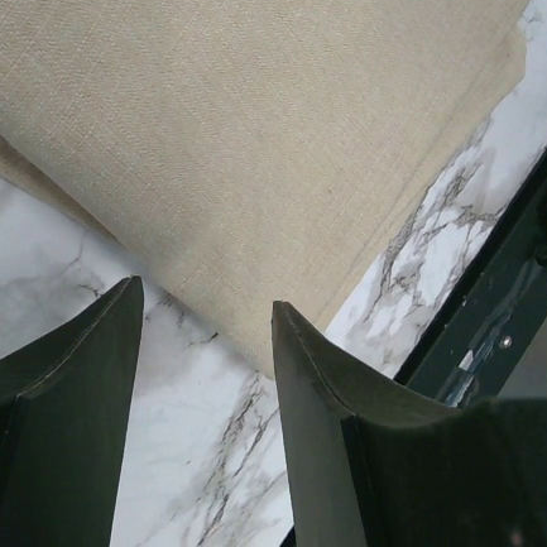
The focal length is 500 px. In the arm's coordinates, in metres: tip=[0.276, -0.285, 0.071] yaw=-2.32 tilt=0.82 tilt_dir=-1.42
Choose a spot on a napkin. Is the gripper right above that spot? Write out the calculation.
Napkin: at (234, 104)
Spot straight below the gripper: (137, 270)
Gap right in the picture: about 0.037 m
Gap up in the picture: about 0.062 m
Picture right, in the arm's axes = (cos(yaw), sin(yaw)) = (cos(-2.32), sin(-2.32)) = (-0.681, -0.732)
Picture up, in the arm's axes = (-sin(yaw), cos(yaw)) = (0.732, -0.681)
Move = gap right * picture right + gap up * picture up = 0.037 * (-0.681, -0.732) + 0.062 * (0.732, -0.681) = (0.020, -0.069) m
New position = tip + move = (0.276, -0.285) + (0.020, -0.069) = (0.296, -0.354) m
Length of the move = sqrt(0.020^2 + (-0.069)^2) = 0.072 m
Lined up (within 0.02 m)? 0.072 >= 0.02, so no
